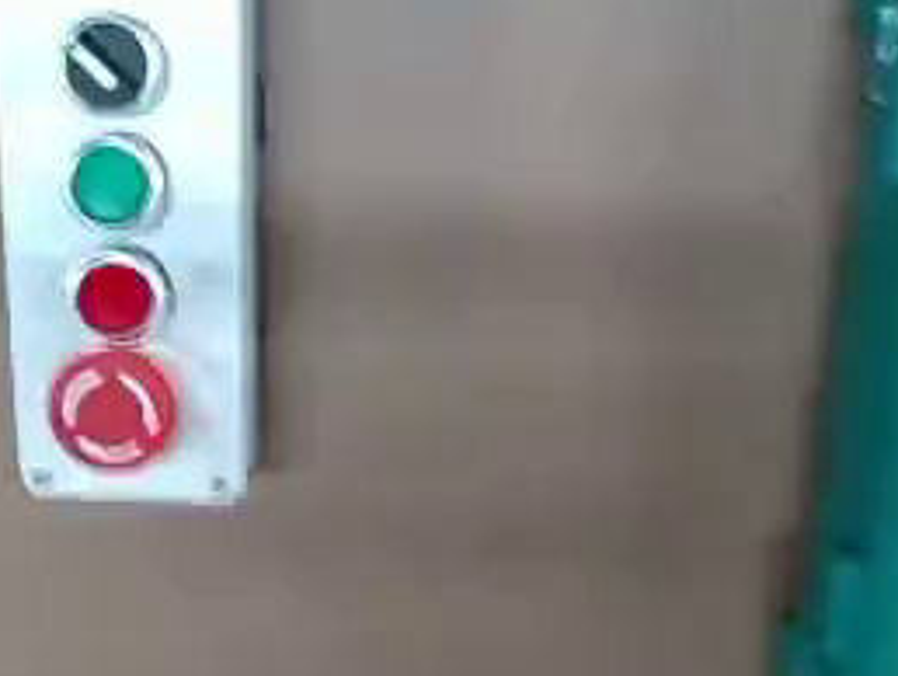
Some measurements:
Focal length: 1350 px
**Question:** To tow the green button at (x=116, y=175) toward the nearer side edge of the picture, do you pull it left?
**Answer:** yes

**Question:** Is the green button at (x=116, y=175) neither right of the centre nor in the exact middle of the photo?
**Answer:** yes

